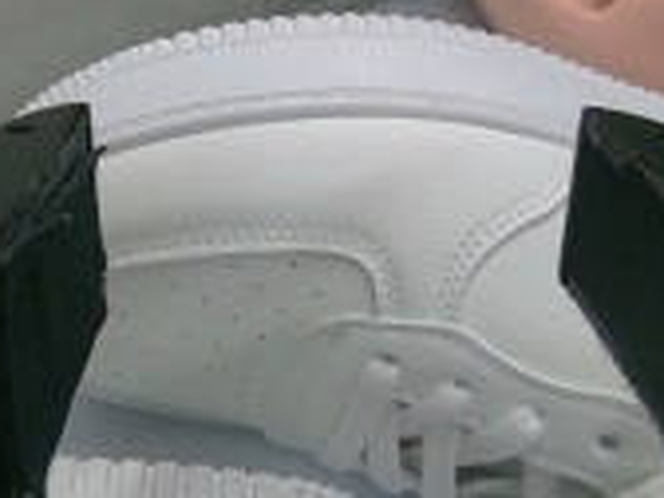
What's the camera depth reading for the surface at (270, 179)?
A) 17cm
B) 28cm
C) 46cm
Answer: A) 17cm
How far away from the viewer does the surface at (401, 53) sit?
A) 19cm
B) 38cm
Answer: A) 19cm
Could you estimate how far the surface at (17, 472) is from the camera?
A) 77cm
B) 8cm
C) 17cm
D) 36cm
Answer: B) 8cm
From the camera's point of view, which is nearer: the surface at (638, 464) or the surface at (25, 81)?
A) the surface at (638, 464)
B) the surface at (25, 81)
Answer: A) the surface at (638, 464)
